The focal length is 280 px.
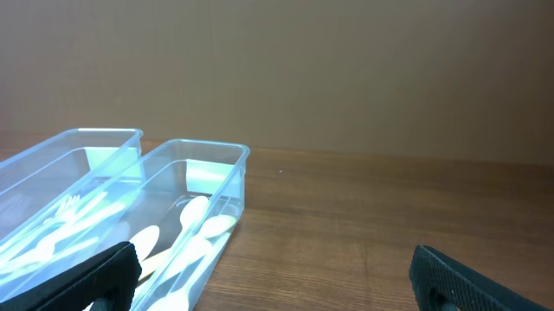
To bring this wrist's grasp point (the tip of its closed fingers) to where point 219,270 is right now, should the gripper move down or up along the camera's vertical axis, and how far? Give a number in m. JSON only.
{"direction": "down", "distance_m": 0.101}

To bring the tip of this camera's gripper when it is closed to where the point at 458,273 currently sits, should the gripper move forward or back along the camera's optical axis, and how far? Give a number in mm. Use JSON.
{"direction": "back", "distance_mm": 23}

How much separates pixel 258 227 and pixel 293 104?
0.295 m

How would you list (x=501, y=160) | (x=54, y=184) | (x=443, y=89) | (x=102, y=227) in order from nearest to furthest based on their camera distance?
(x=102, y=227), (x=54, y=184), (x=443, y=89), (x=501, y=160)

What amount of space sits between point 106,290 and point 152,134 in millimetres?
654

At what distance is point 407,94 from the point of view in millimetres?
553

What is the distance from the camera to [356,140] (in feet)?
2.011

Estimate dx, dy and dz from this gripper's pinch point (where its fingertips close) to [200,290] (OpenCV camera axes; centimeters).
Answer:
(-7.9, 11.1, 20.3)

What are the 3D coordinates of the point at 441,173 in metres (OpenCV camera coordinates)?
(0.327, 0.037, 0.547)

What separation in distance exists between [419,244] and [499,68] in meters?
0.381

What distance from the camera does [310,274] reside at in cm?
32.4

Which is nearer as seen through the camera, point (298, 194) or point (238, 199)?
point (238, 199)

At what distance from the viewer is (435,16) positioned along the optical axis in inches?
19.12

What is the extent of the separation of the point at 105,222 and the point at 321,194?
0.329 meters

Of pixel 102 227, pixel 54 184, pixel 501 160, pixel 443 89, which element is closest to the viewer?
pixel 102 227

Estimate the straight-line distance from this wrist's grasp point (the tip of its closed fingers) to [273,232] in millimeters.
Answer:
301

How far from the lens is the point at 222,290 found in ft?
0.992

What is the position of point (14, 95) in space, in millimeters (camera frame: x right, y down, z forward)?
(-638, -145, 683)

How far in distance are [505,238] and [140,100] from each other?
715mm

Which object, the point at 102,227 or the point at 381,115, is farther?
the point at 381,115

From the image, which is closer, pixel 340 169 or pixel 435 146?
pixel 340 169

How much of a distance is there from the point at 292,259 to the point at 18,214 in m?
0.368

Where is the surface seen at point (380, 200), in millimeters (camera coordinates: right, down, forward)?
(174, 76, 459)

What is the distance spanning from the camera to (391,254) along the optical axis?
35.2cm

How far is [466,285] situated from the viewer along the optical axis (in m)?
0.068

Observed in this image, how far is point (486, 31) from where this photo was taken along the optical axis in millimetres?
485

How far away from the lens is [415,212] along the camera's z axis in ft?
1.420
